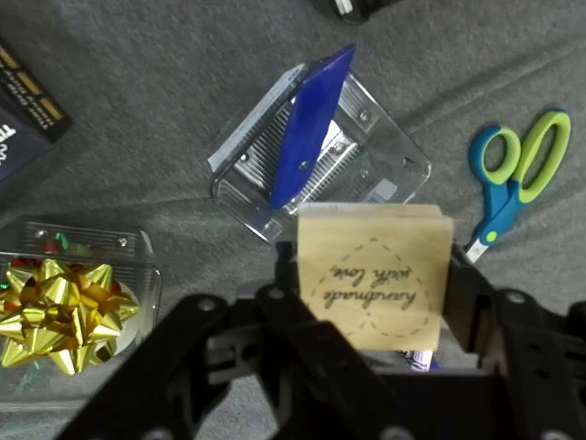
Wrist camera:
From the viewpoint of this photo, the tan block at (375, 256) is 15.1 cm away.
